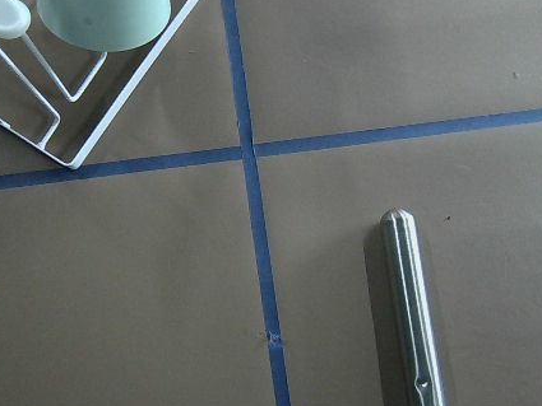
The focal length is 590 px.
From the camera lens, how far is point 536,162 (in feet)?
1.43

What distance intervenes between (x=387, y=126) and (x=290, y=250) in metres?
0.12

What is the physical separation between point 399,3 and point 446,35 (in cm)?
4.3

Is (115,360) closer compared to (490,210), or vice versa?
(115,360)

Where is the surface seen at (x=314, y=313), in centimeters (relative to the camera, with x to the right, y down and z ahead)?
(3.0, 7.8, 41.2)

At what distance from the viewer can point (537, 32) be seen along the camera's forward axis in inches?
17.82

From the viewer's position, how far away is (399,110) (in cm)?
43.8

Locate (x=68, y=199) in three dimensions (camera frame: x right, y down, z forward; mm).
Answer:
(-142, -3, 416)

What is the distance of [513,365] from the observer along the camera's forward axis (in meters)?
0.41

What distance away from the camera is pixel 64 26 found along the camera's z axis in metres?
0.33

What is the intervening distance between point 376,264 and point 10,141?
0.27m

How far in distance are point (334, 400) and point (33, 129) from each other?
0.28m

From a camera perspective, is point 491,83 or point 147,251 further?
point 491,83

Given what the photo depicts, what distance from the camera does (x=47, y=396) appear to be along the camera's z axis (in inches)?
15.54

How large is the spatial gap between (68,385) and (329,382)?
0.582 feet

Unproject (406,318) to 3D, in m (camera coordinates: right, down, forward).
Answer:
(0.091, 0.078, 0.399)

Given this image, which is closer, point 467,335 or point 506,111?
point 467,335

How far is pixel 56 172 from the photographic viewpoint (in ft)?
1.37

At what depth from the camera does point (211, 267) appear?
1.357 feet

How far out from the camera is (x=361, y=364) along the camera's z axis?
408mm

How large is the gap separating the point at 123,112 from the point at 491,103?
270mm
